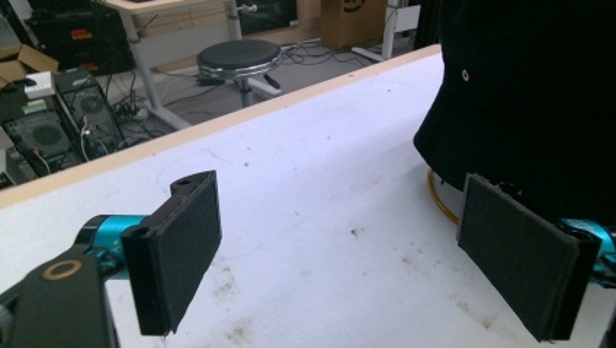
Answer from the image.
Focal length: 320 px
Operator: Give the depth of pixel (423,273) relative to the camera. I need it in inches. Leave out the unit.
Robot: 10.0
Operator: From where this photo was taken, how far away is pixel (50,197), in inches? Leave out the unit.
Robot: 13.2
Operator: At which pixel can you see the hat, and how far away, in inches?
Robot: (538,94), 8.3 in
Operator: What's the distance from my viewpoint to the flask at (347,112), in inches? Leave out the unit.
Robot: not visible
